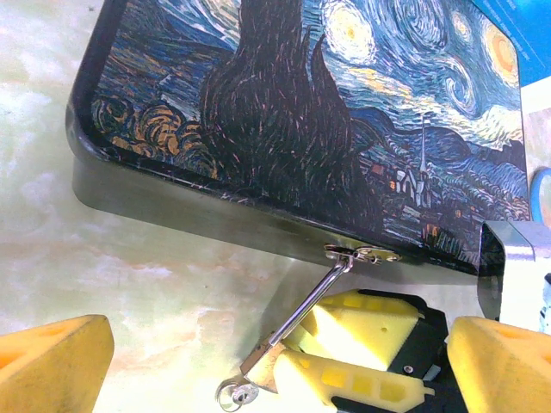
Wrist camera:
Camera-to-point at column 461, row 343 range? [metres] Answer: The point at column 461, row 343 sits about 0.088 m away.
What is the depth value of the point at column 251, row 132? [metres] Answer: I'd estimate 0.113 m.
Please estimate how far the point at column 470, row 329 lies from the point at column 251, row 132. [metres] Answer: It comes to 0.085 m.
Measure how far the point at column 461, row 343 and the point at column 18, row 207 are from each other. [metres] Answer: That's roughly 0.175 m.
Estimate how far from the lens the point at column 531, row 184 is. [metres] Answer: That's 0.412 m.
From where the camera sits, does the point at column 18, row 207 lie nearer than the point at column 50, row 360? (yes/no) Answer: No
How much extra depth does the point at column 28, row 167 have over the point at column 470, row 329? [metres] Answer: 0.066 m, approximately.
